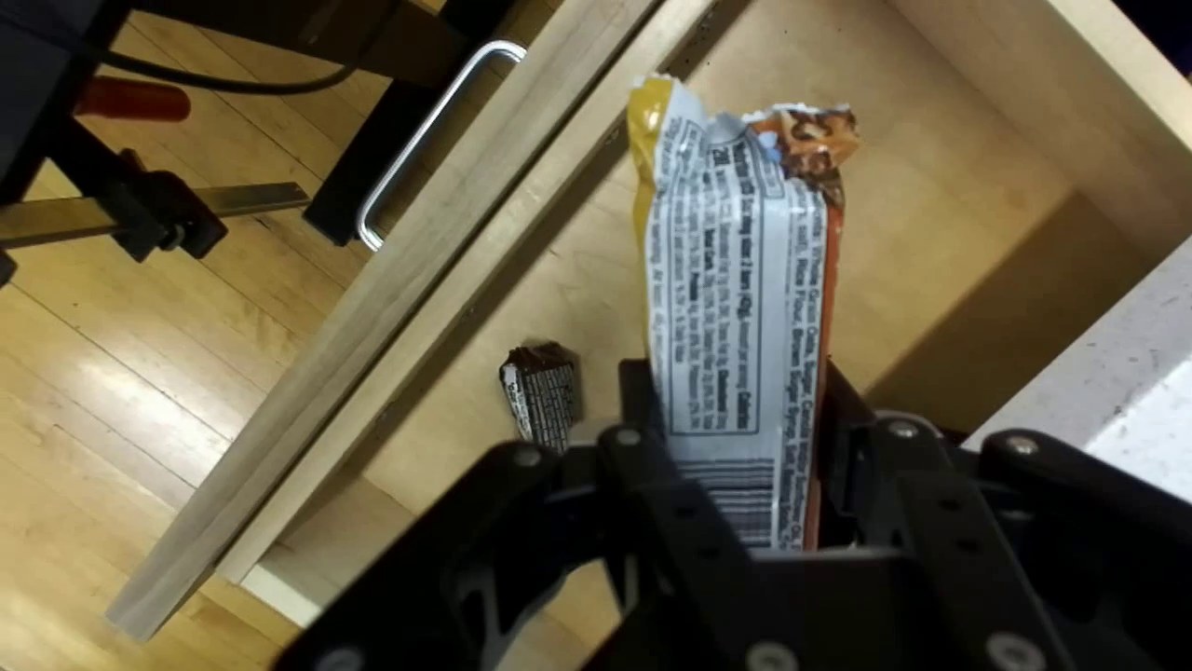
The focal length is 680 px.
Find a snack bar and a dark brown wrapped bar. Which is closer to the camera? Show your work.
Snack bar: at (726, 260), depth ≈ 13.5 cm
Dark brown wrapped bar: at (545, 402), depth ≈ 33.6 cm
Depths: 13.5 < 33.6
Closer to the camera: snack bar
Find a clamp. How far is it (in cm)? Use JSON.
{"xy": [177, 215], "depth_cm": 32.0}
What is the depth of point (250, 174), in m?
1.023
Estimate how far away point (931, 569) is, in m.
0.085
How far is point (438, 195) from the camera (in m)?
0.227
